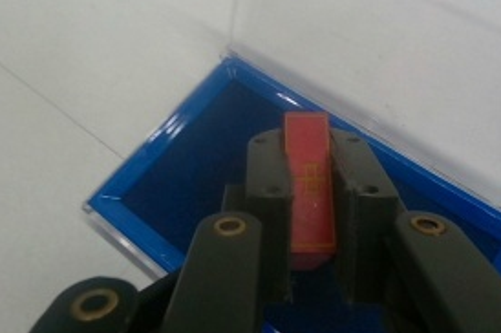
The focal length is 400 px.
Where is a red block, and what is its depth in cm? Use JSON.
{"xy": [311, 187], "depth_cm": 9.3}
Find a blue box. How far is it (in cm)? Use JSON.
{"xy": [183, 165], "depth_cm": 14.9}
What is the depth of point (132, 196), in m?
0.144
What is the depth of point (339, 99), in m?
0.178
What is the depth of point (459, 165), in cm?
16.2
